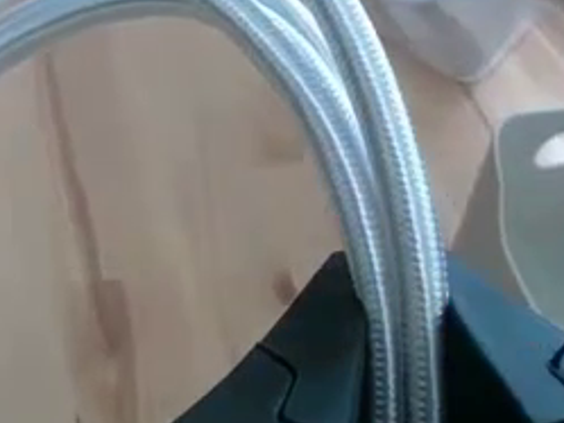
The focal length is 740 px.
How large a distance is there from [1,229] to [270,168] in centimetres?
11.4

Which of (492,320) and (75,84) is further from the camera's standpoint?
(75,84)

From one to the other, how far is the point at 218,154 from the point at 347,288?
0.247 m

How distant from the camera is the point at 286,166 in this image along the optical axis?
337 mm

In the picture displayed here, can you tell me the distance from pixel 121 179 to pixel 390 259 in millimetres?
238

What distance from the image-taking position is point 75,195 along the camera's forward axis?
30.5 centimetres

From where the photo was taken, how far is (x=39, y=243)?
11.34 inches

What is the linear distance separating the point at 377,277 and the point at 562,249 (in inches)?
10.53

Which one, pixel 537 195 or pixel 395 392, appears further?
pixel 537 195

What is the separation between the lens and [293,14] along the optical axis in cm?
10.2

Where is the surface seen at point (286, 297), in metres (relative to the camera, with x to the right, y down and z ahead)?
(0.002, 0.033, 0.293)

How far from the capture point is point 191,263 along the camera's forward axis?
0.966 ft

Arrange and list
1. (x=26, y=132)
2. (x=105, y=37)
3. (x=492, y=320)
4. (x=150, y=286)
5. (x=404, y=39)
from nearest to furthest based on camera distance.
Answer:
(x=492, y=320) → (x=150, y=286) → (x=26, y=132) → (x=105, y=37) → (x=404, y=39)

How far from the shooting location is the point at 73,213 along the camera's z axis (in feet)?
0.982

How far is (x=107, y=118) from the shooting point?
1.099 feet

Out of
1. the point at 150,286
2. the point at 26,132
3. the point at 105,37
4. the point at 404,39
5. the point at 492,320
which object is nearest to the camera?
the point at 492,320

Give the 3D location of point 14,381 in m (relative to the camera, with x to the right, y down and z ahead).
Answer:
(-0.087, 0.055, 0.253)

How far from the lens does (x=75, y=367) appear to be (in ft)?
0.851

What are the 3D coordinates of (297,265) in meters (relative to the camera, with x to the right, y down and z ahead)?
(0.007, 0.022, 0.304)

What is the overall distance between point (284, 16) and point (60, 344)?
19.3 centimetres

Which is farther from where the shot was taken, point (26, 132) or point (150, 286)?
point (26, 132)

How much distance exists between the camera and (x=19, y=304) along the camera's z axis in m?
0.271
